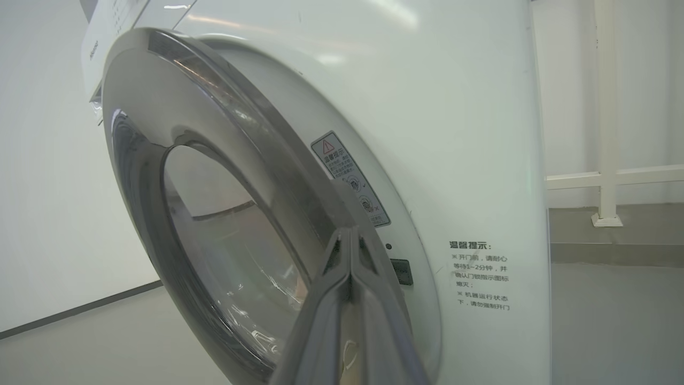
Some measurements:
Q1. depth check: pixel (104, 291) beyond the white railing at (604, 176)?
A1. yes

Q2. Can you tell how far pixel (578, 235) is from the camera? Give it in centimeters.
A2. About 71.9 centimeters.

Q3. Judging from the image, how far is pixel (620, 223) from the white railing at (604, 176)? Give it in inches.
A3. Best guess: 5.2 inches.

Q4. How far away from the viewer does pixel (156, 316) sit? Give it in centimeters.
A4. I'd say 113.3 centimeters.

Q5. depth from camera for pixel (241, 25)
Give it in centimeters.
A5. That's 16.1 centimeters.

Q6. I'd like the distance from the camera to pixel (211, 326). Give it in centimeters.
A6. 40.3 centimeters.

